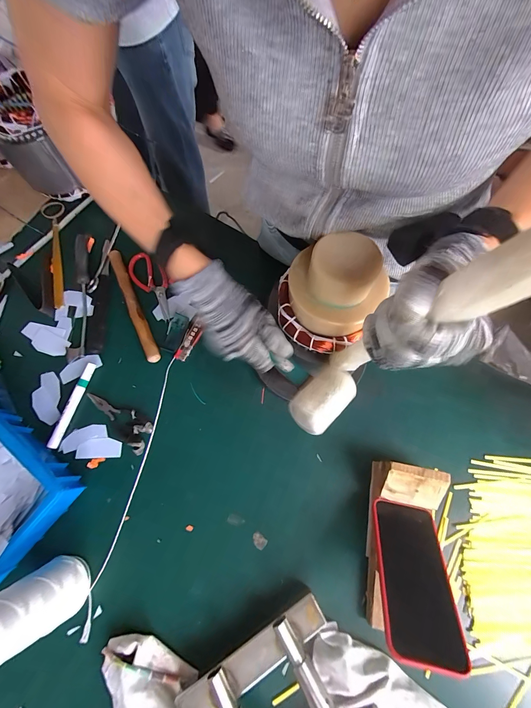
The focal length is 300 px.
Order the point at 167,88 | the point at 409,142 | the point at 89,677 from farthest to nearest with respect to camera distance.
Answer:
the point at 167,88, the point at 89,677, the point at 409,142

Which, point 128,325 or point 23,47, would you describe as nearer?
point 23,47

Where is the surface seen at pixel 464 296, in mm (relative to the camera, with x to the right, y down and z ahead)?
(106, -30, 158)

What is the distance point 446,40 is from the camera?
0.475ft

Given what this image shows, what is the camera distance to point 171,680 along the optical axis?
368mm

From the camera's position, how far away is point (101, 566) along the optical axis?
1.362ft

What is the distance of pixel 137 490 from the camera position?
17.60 inches

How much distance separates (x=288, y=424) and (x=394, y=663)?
0.321 m

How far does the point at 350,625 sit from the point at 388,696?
7.1 centimetres

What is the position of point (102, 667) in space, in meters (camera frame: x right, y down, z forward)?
(-0.203, 0.390, 0.370)

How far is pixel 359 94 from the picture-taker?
6.73 inches

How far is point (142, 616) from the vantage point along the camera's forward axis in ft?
1.296

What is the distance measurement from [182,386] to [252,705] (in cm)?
42.9

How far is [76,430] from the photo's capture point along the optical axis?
47.8 cm

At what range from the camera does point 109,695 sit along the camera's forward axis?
36.8 centimetres

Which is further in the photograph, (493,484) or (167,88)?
(167,88)

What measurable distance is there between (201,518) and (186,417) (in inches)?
5.99

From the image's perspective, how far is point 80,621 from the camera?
393 mm

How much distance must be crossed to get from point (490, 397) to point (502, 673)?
13.94 inches

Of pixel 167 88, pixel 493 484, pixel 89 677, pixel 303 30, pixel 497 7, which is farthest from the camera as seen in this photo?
pixel 167 88

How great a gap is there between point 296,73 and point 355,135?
0.049 meters

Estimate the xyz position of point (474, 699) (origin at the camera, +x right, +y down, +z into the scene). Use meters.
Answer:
(0.258, 0.428, 0.367)

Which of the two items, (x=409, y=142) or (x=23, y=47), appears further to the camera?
(x=23, y=47)
